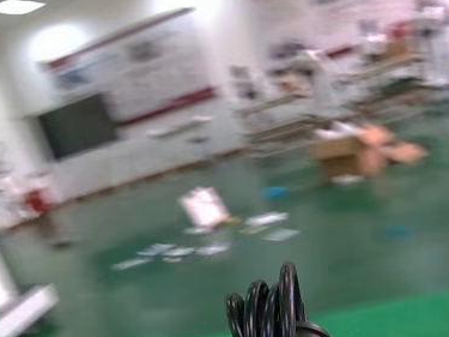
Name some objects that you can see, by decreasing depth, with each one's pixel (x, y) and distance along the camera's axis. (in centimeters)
- black monitor: [76, 127], 748.6 cm
- ceiling light: [53, 42], 716.3 cm
- wall poster board: [152, 68], 706.1 cm
- cardboard box: [394, 49], 626.3 cm
- cardboard box: [359, 156], 410.7 cm
- blue plastic object: [398, 230], 305.7 cm

